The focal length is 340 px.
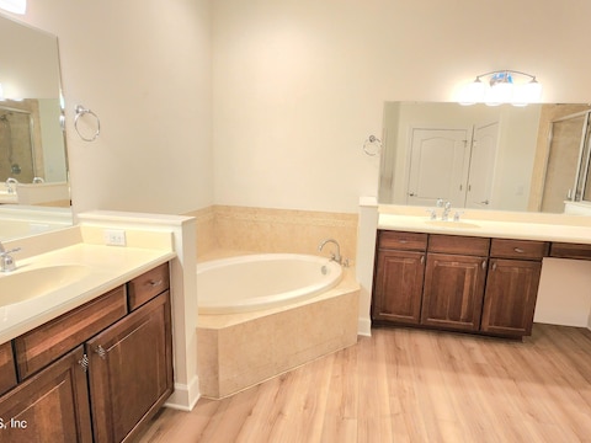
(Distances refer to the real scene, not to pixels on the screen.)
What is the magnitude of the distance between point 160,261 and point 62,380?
59 cm

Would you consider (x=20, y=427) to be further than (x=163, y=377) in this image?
No

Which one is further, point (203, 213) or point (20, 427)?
point (203, 213)

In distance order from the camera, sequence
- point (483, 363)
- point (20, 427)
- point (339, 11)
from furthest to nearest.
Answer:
point (339, 11), point (483, 363), point (20, 427)

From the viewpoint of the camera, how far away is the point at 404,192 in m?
2.99

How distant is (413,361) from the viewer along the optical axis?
2.34 metres

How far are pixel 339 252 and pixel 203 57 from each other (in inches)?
81.4

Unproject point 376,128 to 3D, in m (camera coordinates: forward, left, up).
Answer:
(2.94, -0.70, 0.80)

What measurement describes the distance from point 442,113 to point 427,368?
198 centimetres

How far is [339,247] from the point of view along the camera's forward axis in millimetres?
3111

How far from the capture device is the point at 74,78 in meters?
1.82

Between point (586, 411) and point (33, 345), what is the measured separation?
2.64 meters

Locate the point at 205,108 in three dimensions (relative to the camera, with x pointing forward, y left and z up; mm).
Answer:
(3089, 801, 1004)

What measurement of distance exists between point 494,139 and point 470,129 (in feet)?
0.67

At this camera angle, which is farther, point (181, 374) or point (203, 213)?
point (203, 213)

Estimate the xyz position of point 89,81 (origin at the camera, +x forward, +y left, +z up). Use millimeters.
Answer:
(1903, 1116, 759)

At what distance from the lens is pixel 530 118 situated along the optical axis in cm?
271

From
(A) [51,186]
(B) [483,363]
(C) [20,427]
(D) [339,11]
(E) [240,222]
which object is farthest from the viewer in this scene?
(E) [240,222]

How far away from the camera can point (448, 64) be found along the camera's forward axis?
275cm

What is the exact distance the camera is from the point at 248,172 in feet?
10.7

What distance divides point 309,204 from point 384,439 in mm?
1971

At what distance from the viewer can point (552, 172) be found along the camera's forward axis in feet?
8.97

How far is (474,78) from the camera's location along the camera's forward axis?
2.73 m
